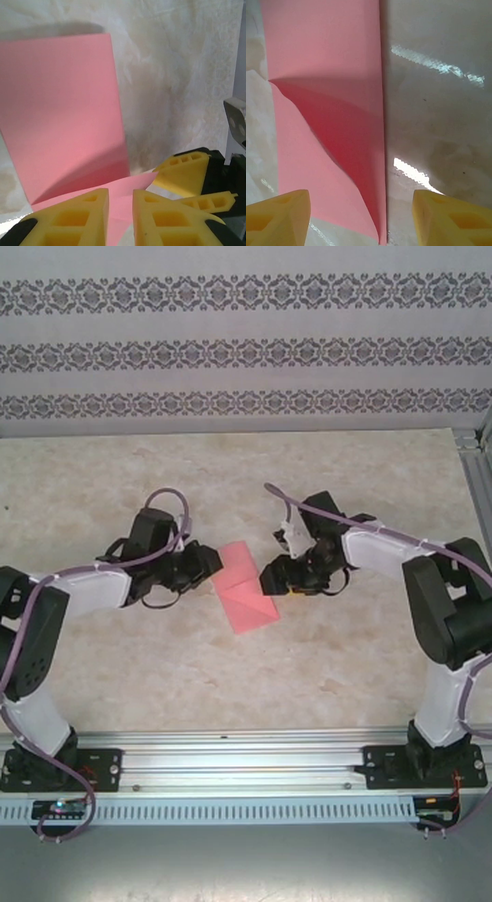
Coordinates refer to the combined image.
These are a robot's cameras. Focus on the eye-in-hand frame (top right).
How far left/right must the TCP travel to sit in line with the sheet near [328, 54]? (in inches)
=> Left: 0.7 inches.
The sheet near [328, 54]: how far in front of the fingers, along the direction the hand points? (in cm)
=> Roughly 5.2 centimetres.
